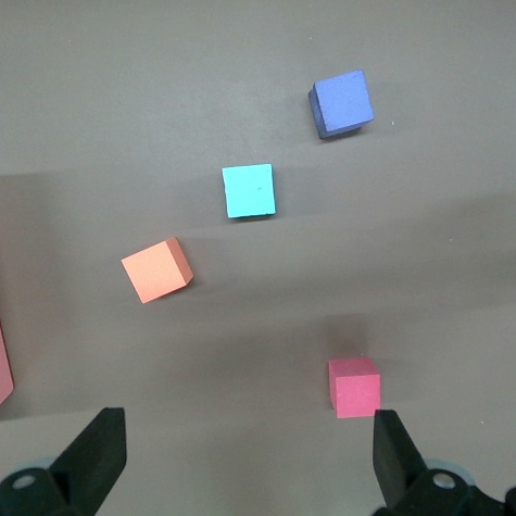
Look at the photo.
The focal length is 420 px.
**Between the purple-indigo foam cube near (338, 98) and the orange foam cube near (158, 271), which has the smaller pixel column number, counting from the image's left edge: the orange foam cube near (158, 271) or the purple-indigo foam cube near (338, 98)?**
the orange foam cube

**Someone faces the lens and wants the orange foam cube near (158, 271). Starting from the red foam cube near (355, 377), which way should they reach, their left or right?**
right

**If this photo were turned upside down, which would then appear higher in it: the orange foam cube near (158, 271) or the red foam cube near (355, 377)?**
the red foam cube

**If detections are sorted by top-left-origin y in ascending order, which comes first, the purple-indigo foam cube near (338, 98) or the orange foam cube near (158, 271)?**
the purple-indigo foam cube

**Working up from the photo's lower edge, would the purple-indigo foam cube near (338, 98) be met later than the red foam cube near (355, 377)?**
yes

